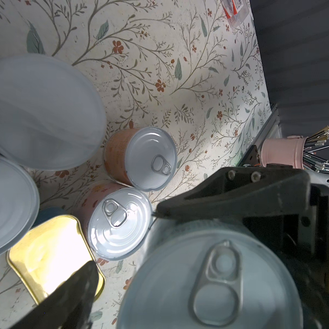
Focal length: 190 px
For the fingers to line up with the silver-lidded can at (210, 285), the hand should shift 0.009 meters to the right.
